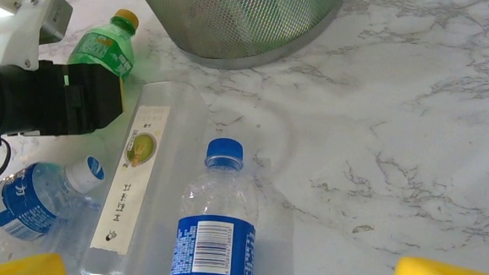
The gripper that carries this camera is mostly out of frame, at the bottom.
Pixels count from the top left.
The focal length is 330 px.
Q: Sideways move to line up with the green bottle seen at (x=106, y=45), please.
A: Just about 0.137 metres left.
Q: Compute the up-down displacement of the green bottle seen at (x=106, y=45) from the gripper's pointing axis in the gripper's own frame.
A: Move 0.020 metres up.
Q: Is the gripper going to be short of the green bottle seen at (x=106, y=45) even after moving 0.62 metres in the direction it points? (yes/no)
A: No
